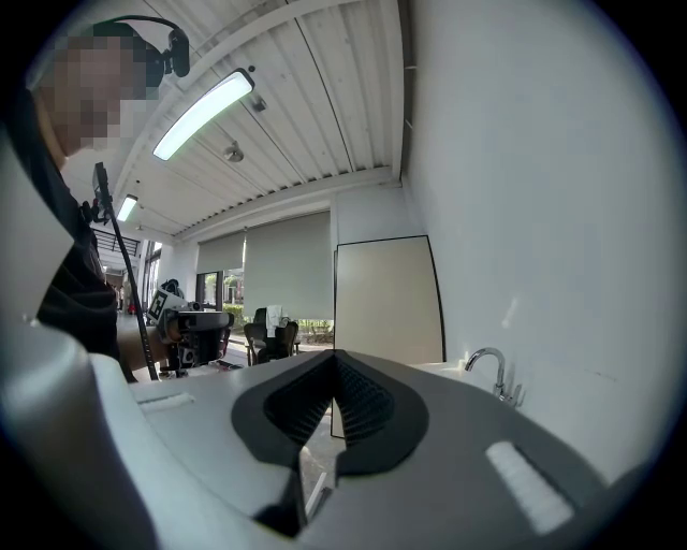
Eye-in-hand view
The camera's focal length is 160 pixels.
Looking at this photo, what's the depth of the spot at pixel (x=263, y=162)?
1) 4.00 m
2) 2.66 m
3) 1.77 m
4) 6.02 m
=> 3
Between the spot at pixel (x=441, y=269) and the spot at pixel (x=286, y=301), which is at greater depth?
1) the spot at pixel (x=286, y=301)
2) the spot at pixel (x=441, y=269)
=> 1
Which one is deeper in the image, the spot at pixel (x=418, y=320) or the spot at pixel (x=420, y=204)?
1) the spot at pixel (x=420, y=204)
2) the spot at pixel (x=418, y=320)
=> 1
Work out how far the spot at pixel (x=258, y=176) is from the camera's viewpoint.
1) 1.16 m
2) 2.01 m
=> 2
